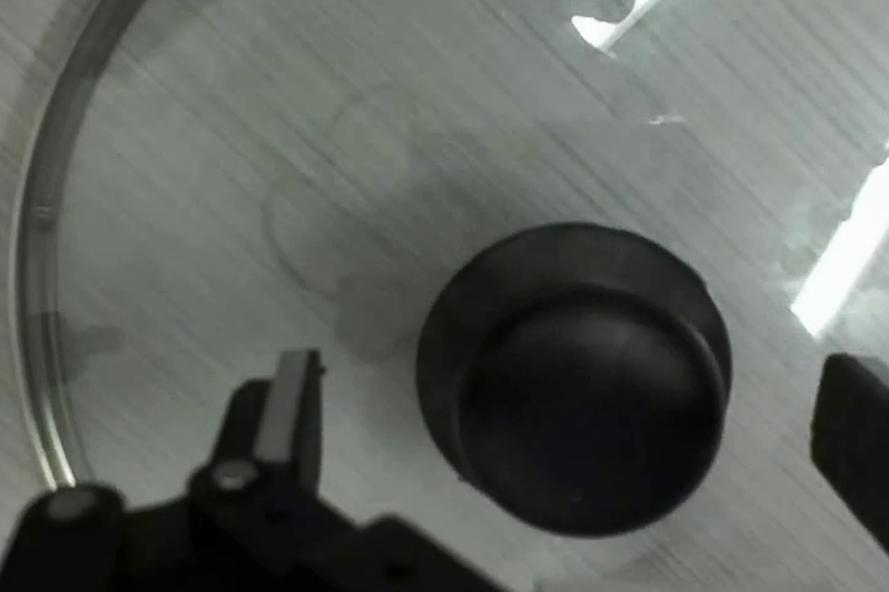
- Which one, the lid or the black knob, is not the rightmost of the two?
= the black knob
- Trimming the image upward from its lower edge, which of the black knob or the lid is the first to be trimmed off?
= the black knob
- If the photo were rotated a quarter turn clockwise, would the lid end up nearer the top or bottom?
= bottom
